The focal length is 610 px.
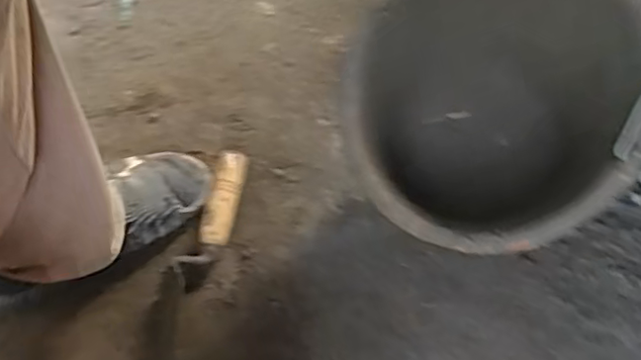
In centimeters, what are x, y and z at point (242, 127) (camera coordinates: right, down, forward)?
(-10.6, -7.2, 83.4)

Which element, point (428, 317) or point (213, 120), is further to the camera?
point (213, 120)

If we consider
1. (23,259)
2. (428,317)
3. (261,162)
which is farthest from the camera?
(261,162)

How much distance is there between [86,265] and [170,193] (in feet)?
0.462

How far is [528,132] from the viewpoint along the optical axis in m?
0.699

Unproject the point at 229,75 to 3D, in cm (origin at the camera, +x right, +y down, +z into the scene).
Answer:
(-12.9, -14.9, 87.5)

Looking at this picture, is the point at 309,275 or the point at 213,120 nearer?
the point at 309,275

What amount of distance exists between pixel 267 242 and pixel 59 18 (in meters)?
0.528

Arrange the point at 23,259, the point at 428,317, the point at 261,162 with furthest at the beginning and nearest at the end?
1. the point at 261,162
2. the point at 428,317
3. the point at 23,259

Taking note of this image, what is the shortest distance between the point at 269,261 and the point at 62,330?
0.816ft

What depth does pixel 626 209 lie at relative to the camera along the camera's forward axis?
0.750m

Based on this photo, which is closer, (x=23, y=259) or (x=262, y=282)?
(x=23, y=259)

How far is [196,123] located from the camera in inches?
33.10

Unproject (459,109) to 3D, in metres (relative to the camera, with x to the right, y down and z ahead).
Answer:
(0.166, -0.084, 0.735)

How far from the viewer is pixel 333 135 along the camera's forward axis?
813 millimetres

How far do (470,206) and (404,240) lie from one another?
9.2cm

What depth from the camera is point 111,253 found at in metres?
0.629

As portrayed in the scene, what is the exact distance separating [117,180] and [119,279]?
11.8 cm

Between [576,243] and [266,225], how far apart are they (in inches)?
14.62

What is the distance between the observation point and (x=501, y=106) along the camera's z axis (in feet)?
2.366

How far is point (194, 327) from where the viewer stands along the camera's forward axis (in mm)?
688

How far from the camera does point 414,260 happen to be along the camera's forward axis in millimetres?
715

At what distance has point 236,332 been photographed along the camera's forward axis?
2.240 ft
